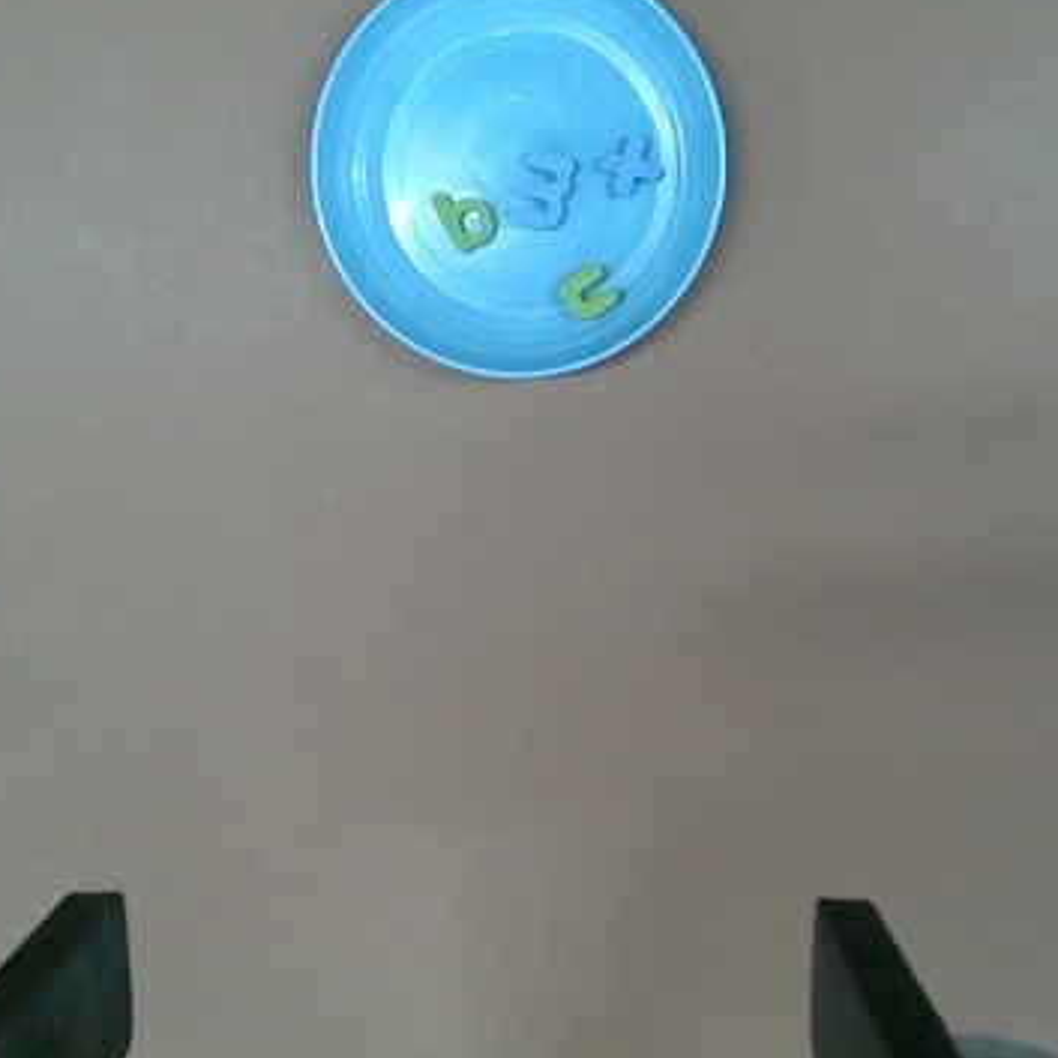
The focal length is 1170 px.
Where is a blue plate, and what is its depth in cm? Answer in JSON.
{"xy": [517, 130], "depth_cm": 57.1}
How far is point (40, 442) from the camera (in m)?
0.616
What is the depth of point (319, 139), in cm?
55.7
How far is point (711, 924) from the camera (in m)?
0.650
